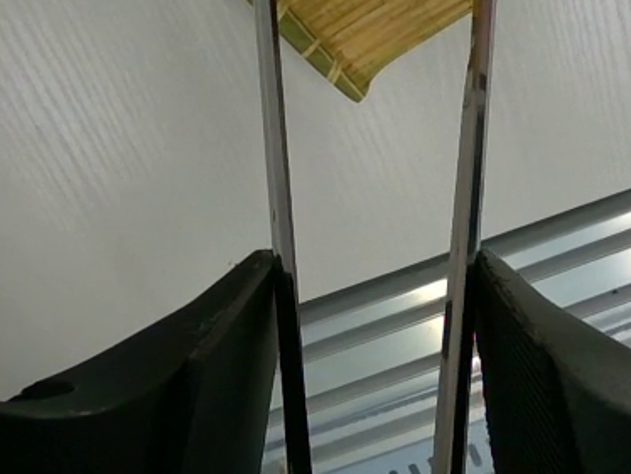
[request] For my depth test, please say which of the spot at (140, 59) and the spot at (513, 419) is the farther object.
[reply] The spot at (140, 59).
[request] how far away is the spot at (27, 88) from the camera in this shot
Use millimeters.
[reply] Approx. 261 millimetres.
[request] Nearer to camera: the spot at (297, 139), or the spot at (80, 350)?
[reply] The spot at (297, 139).
[request] the depth at the spot at (309, 235) in millimeters?
[reply] Approx. 294 millimetres.
[request] Guess how far the spot at (557, 112) is from the lens. Use millimeters.
[reply] Approx. 266 millimetres.
[request] Distance between the spot at (557, 112) and the spot at (80, 350) please
Use millimeters.
[reply] Approx. 243 millimetres.
